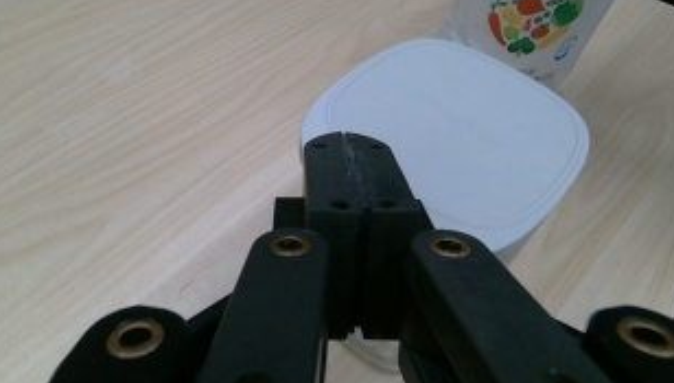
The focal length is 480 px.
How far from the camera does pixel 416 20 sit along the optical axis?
0.393 metres

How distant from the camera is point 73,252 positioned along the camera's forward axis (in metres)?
0.229

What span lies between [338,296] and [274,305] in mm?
27

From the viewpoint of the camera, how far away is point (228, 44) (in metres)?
0.344

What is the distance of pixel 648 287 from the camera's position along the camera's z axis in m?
0.262

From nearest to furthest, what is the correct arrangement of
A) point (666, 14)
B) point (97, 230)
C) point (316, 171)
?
point (316, 171), point (97, 230), point (666, 14)

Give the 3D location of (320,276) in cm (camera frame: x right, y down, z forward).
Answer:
(-0.2, 1.2, 6.9)

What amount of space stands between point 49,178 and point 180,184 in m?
0.072

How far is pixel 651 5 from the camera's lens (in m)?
0.454

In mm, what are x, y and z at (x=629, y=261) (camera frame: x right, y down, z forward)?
(160, 38, 270)

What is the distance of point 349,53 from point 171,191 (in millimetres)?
173

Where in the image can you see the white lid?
(449,136)

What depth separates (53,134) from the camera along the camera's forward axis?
27.3cm

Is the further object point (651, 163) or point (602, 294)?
point (651, 163)

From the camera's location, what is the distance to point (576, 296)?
0.252 meters

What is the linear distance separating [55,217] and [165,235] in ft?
0.192

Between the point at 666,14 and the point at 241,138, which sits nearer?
the point at 241,138

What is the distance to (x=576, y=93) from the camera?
14.05 inches
